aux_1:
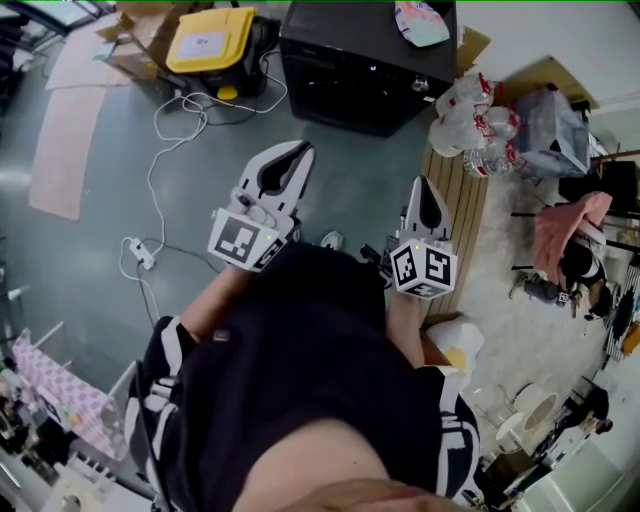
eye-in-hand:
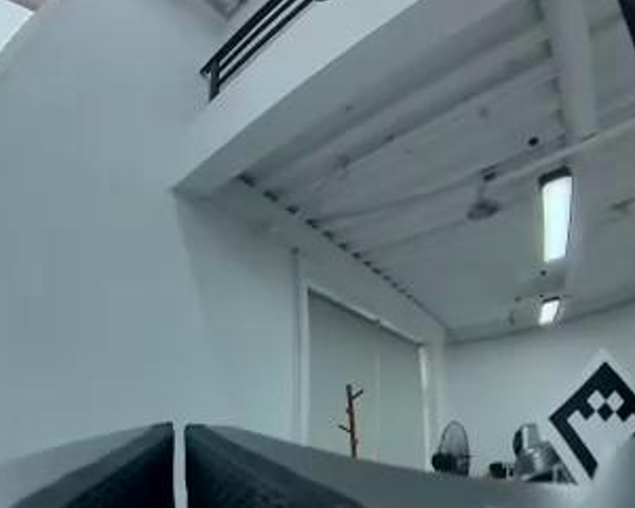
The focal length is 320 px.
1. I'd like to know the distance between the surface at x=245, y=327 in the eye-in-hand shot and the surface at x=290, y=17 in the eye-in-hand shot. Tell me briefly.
Just about 2.37 meters.
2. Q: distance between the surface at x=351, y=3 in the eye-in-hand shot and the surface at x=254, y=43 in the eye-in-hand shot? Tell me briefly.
About 1.52 meters.
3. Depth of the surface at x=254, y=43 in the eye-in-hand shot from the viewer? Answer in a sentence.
I'd say 2.46 meters.
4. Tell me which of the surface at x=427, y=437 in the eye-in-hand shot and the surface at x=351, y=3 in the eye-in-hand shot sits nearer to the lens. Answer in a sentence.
The surface at x=351, y=3 in the eye-in-hand shot is closer.
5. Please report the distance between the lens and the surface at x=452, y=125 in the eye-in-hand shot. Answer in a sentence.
It's roughly 2.15 meters from the lens.
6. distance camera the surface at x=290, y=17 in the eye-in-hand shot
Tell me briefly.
Approximately 2.24 meters.
